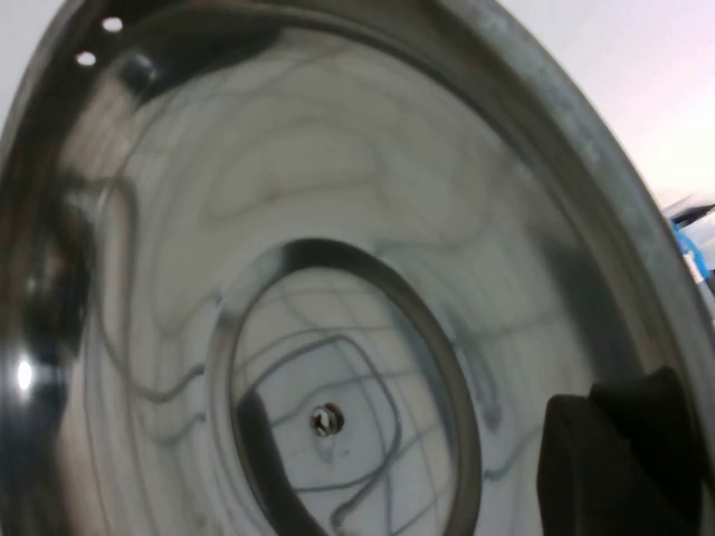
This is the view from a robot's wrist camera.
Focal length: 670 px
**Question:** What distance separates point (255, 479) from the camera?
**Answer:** Approximately 164 mm.

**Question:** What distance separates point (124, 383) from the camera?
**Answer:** Approximately 169 mm.

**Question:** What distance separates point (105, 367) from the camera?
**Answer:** Approximately 168 mm.

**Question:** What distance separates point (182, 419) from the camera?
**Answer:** Approximately 169 mm.

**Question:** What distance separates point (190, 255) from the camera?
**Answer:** Approximately 163 mm.

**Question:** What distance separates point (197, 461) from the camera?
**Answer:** Approximately 168 mm.

